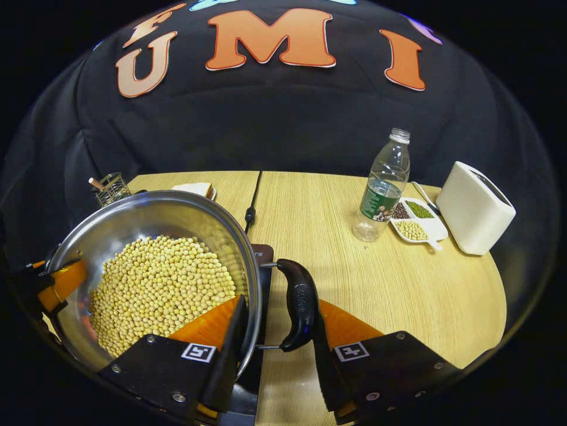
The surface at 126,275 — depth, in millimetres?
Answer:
165 mm
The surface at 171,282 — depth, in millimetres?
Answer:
173 mm
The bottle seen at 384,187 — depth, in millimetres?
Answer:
249 mm
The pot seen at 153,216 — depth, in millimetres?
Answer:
200 mm
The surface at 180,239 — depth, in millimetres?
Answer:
216 mm
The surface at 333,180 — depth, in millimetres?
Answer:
512 mm
